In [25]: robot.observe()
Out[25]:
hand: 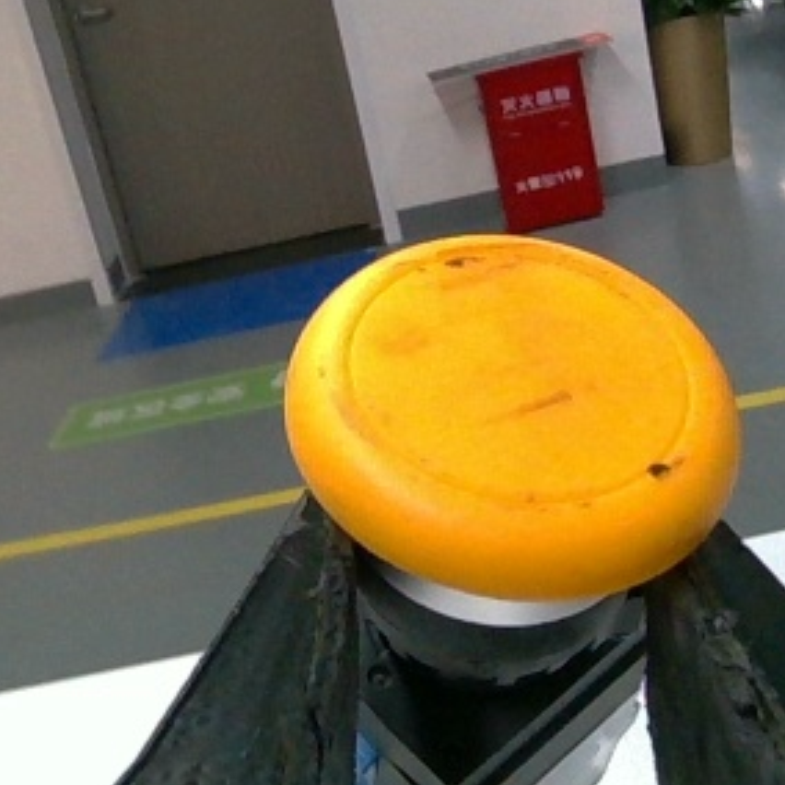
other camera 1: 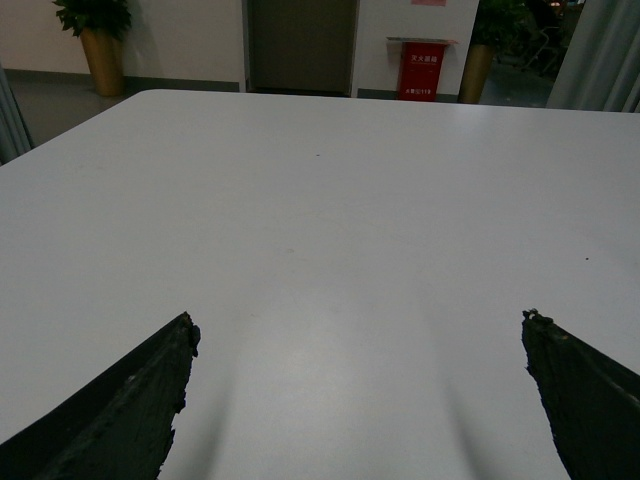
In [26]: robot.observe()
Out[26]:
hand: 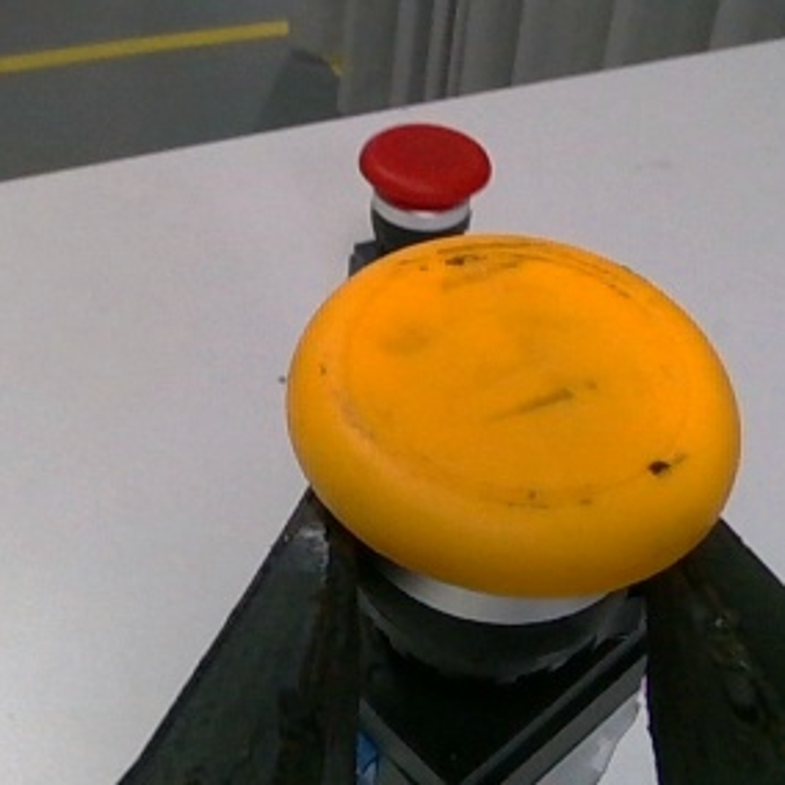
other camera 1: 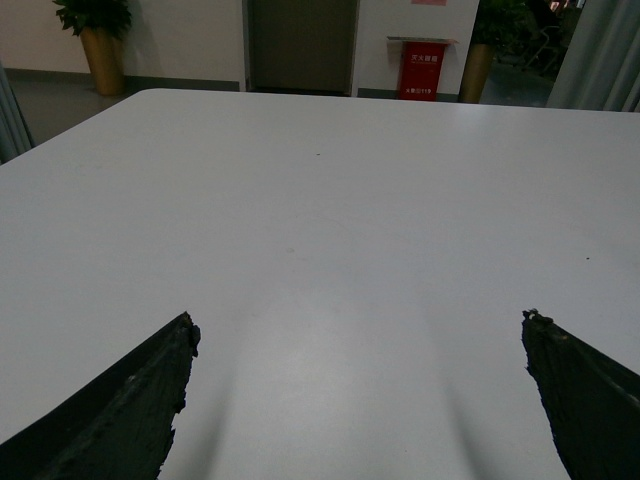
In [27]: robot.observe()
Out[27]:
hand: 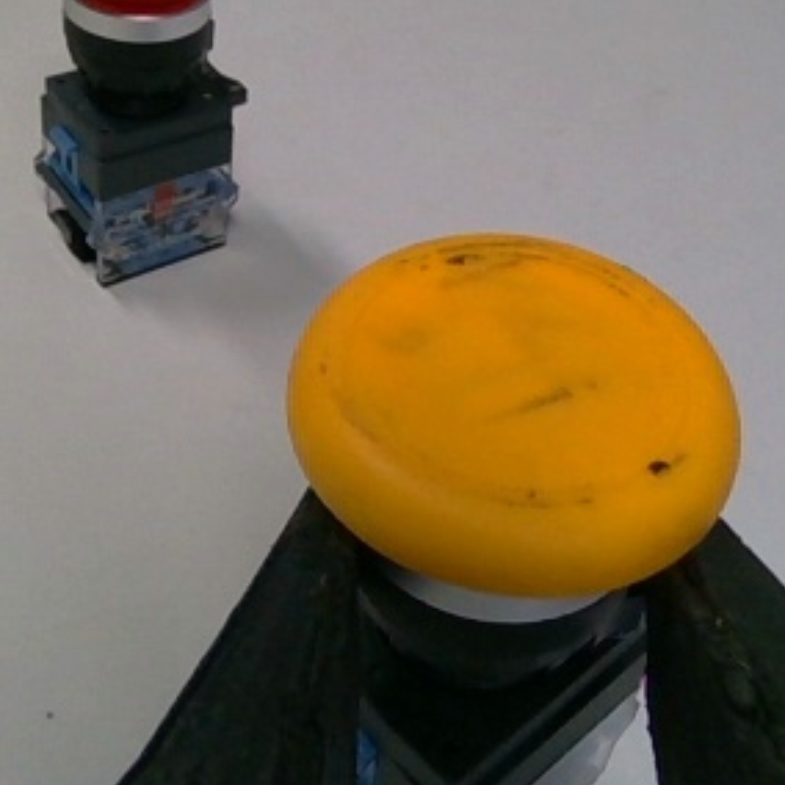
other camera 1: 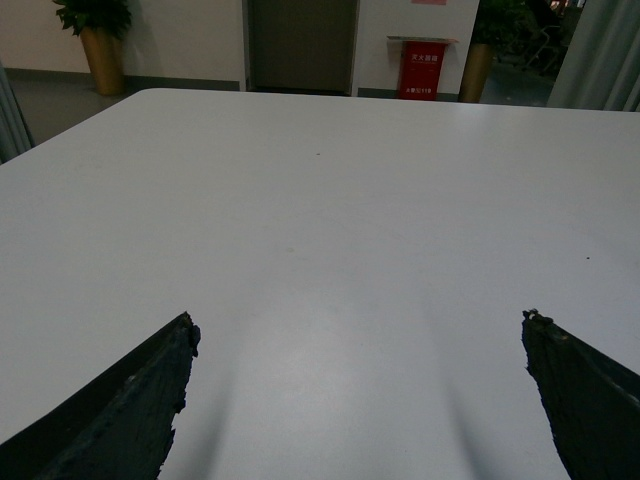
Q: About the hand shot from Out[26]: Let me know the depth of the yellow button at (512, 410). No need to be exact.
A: 84 mm.
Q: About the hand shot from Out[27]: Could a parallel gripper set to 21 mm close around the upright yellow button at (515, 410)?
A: No.
